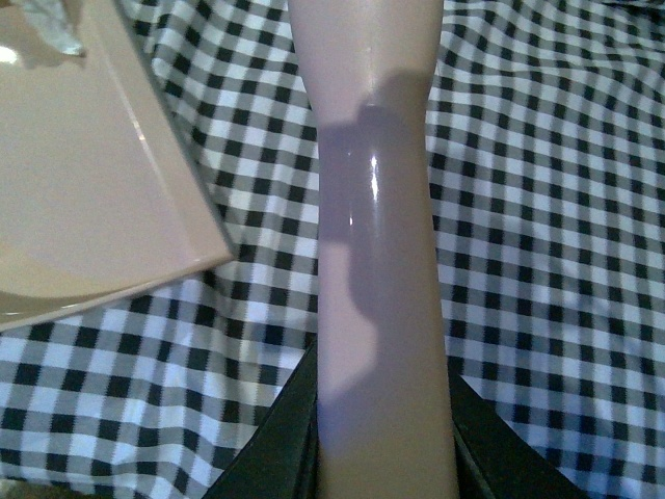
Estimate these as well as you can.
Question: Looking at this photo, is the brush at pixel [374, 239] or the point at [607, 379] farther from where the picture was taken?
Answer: the point at [607, 379]

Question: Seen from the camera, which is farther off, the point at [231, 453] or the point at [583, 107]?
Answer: the point at [583, 107]

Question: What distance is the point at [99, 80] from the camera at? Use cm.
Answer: 25.5cm

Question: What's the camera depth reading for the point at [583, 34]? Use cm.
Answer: 35.3cm

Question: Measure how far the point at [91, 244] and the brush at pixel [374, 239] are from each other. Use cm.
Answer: 21.0cm

